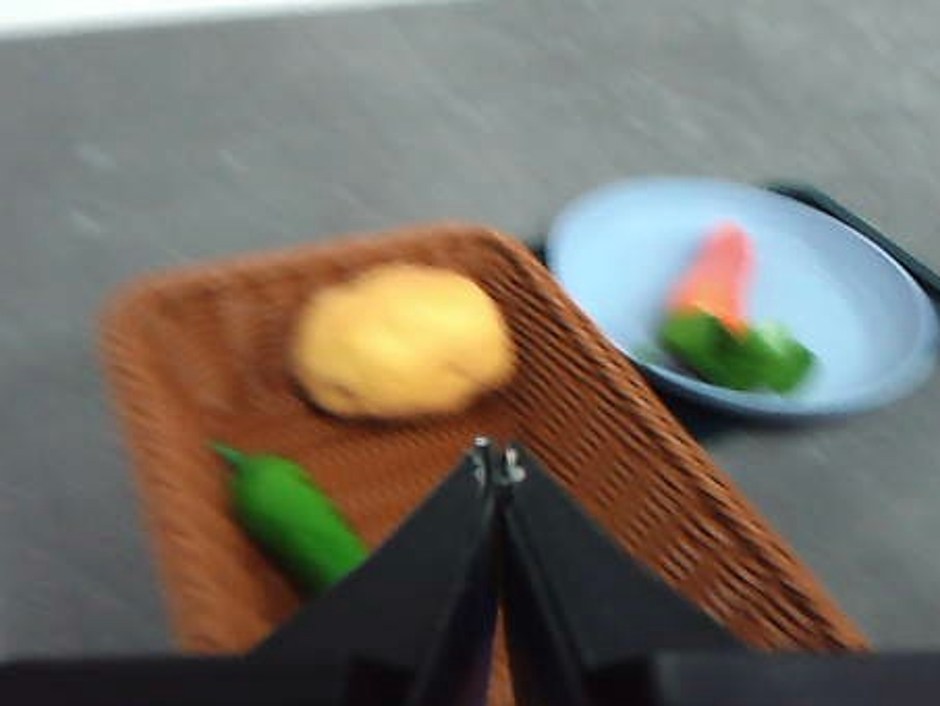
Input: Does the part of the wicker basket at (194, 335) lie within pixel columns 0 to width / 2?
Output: yes
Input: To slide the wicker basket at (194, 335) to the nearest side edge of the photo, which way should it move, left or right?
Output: left
